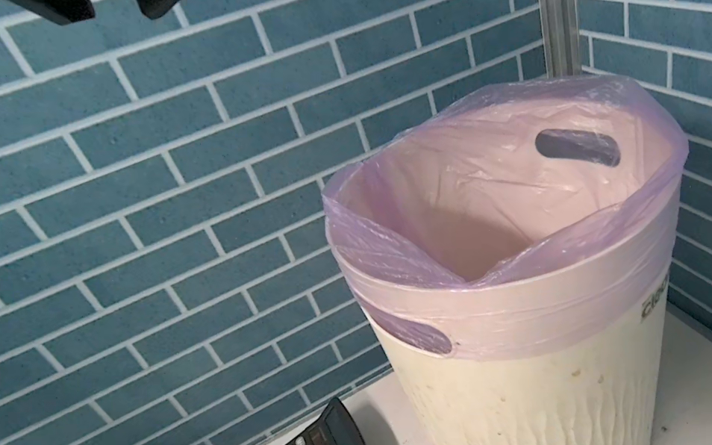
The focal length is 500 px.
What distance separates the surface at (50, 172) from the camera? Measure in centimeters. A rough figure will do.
I'd estimate 54 cm.
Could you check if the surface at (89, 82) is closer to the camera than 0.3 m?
nope
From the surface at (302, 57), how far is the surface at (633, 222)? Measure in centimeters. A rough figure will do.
Just about 40 cm.
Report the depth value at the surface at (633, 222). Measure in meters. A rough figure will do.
It's 0.26 m away.
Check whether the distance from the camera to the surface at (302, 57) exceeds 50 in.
nope
